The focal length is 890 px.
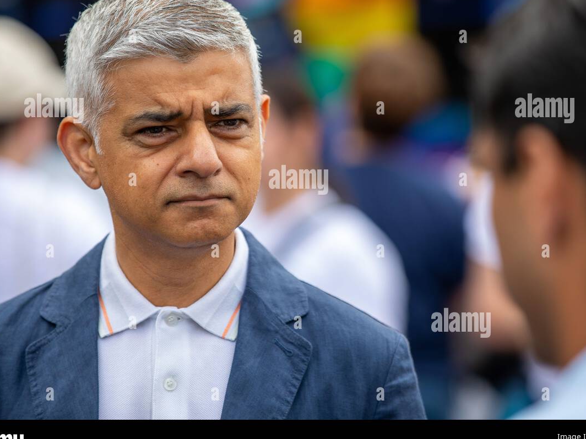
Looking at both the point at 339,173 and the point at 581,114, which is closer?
the point at 581,114

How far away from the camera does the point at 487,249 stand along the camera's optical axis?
4.16 m

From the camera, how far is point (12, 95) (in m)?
3.27

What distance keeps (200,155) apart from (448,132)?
201 inches

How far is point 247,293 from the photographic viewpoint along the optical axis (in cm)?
203

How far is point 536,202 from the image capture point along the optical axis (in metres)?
1.48

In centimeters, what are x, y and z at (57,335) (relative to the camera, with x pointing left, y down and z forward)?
(51, 25, 196)

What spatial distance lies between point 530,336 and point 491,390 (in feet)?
10.5

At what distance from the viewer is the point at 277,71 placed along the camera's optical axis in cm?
405

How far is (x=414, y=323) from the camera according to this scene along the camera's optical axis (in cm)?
387

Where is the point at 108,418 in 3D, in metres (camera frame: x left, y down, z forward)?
(0.40, 0.43, 1.92)

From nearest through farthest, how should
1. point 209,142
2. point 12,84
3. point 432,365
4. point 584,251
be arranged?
point 584,251 → point 209,142 → point 12,84 → point 432,365

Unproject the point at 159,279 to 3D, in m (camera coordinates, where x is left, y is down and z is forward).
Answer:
(0.31, 0.14, 2.04)

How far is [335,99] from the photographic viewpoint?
278 inches

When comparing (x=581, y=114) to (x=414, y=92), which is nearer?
(x=581, y=114)

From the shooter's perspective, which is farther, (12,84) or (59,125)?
(12,84)

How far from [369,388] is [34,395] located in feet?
2.38

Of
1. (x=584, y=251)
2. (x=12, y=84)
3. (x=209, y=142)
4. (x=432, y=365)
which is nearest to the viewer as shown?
(x=584, y=251)

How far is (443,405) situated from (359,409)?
2.00 metres

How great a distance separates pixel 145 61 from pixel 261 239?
1.82m

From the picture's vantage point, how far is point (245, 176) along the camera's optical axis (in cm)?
199

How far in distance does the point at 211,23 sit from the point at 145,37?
0.15 m

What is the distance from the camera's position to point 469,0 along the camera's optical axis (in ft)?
22.9
